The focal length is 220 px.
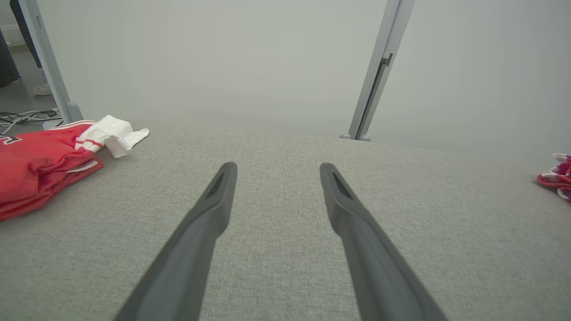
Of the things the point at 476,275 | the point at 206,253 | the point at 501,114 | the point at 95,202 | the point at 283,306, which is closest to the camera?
the point at 206,253

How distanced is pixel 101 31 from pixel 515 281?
0.991 metres

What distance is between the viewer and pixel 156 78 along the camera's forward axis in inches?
26.56

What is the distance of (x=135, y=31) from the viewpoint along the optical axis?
60.5cm

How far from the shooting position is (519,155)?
2.396ft

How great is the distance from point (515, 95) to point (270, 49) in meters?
0.753

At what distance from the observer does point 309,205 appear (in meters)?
0.256

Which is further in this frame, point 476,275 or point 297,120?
point 297,120

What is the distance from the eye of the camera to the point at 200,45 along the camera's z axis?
616 mm

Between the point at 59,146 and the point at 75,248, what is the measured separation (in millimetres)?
140

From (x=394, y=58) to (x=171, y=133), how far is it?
60.2 centimetres

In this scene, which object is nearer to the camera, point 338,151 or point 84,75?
point 338,151

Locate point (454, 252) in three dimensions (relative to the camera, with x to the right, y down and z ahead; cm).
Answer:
(17.7, 10.3, 21.9)

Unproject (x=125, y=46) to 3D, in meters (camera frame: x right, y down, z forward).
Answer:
(-0.470, -0.320, 0.628)

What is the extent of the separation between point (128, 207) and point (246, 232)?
0.440 feet

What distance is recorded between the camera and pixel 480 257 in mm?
217

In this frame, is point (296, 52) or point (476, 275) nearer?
point (476, 275)

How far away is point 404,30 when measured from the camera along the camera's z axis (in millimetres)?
567

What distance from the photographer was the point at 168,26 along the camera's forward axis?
0.593 metres

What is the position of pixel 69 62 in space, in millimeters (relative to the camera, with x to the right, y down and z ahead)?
(-685, -293, 661)

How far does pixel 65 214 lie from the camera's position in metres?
0.217

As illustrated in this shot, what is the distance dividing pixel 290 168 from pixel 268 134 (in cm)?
12.8

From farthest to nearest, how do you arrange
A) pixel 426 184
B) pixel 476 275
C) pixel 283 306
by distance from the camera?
pixel 426 184
pixel 476 275
pixel 283 306
